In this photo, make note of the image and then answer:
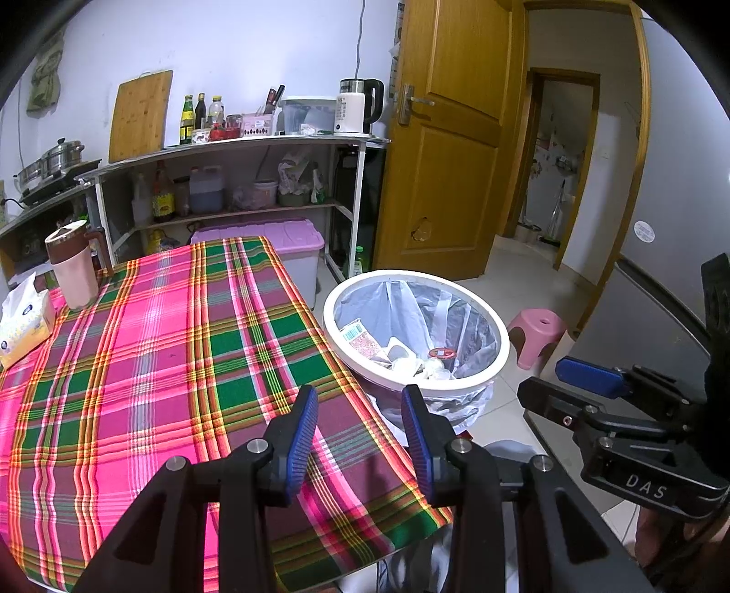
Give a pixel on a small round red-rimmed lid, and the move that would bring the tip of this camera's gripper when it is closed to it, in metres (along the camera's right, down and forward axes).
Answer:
[441, 352], offset (0.130, 0.020, 0.312)

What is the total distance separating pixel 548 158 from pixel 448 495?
3666mm

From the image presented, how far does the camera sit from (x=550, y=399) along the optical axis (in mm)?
118

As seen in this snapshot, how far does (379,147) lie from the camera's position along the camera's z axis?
1.191 m

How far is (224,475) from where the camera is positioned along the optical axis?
6.1 centimetres

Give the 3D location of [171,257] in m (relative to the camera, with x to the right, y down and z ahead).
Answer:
(-0.363, -0.118, 0.438)

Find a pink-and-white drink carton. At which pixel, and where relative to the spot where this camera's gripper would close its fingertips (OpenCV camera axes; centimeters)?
(363, 340), offset (0.2, -0.9, 20.6)

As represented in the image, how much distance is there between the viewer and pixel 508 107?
1.007m

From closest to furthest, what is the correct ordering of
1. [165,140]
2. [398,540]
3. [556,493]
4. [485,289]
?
[556,493], [398,540], [165,140], [485,289]

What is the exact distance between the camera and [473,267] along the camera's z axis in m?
1.599

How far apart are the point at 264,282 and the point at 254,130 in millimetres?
1030

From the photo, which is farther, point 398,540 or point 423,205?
point 423,205

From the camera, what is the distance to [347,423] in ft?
0.746

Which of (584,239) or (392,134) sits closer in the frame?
(392,134)

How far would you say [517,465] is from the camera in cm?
6.4

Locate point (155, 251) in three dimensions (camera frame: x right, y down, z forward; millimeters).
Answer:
(-1001, -330, 1064)

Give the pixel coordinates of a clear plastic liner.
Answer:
[473,344]

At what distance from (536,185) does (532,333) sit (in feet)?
8.276

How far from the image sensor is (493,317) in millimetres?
368

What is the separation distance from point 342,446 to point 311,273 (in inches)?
36.34
